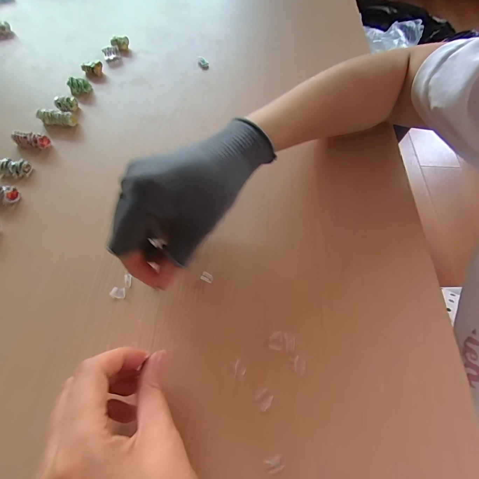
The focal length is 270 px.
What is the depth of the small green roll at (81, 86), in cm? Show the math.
Opposite edges: (68, 86), (92, 86)
Real span ≈ 3.1 cm
Span in the image = 92 − 68 = 24 px
Depth = focal length × real span / span in the image = 270 × 3.1 / 24 = 34.9 cm
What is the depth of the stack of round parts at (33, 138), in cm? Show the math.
Opposite edges: (11, 138), (51, 142)
Real span ≈ 4.5 cm
Span in the image = √((51 − 11)² + (142 − 138)²) = 40 px
Depth = focal length × real span / span in the image = 270 × 4.5 / 40 = 30.4 cm
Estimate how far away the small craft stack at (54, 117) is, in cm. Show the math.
Opposite edges: (35, 116), (77, 119)
Real span ≈ 4.9 cm
Span in the image = √((77 − 35)² + (119 − 116)²) = 42 px
Depth = focal length × real span / span in the image = 270 × 4.9 / 42 = 31.5 cm
